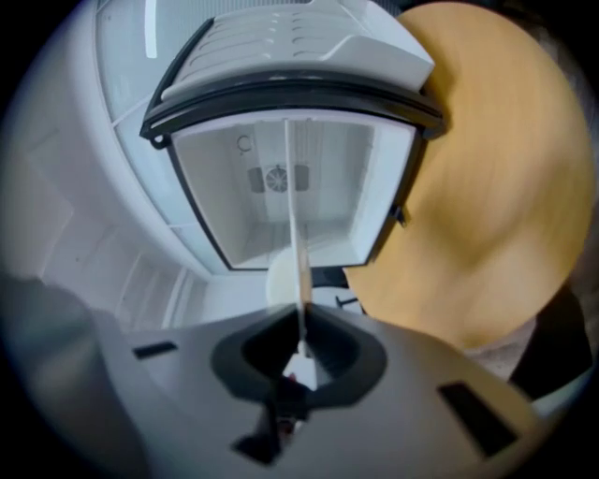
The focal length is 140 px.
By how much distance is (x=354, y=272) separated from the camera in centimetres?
56.6

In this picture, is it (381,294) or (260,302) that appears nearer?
(381,294)

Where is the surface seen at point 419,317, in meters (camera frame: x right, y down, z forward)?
(0.241, 0.166, 0.214)

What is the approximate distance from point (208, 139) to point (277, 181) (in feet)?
0.762

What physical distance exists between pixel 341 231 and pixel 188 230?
5.013 feet

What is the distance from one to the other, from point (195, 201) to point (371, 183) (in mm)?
403

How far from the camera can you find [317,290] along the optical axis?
1.976 m

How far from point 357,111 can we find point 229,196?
1.197 feet

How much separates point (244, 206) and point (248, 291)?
6.017 ft

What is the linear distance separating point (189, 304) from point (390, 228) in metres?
2.742

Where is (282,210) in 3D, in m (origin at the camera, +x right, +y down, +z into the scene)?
(-0.073, -0.100, 0.514)

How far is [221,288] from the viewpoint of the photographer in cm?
198.6

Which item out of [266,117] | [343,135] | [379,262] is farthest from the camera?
[379,262]

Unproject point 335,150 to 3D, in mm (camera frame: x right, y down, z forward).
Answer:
(96, -248, 360)

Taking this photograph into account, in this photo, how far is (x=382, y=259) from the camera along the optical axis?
0.369 m

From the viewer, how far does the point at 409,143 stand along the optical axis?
177 mm

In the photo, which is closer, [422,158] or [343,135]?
[422,158]

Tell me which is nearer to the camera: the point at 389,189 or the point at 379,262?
the point at 389,189

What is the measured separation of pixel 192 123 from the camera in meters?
0.142

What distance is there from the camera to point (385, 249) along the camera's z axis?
0.353 meters

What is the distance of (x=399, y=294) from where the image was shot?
0.289 m

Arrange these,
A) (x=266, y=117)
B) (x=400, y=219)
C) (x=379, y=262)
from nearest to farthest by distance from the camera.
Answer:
(x=266, y=117) < (x=400, y=219) < (x=379, y=262)

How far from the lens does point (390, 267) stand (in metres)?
0.328
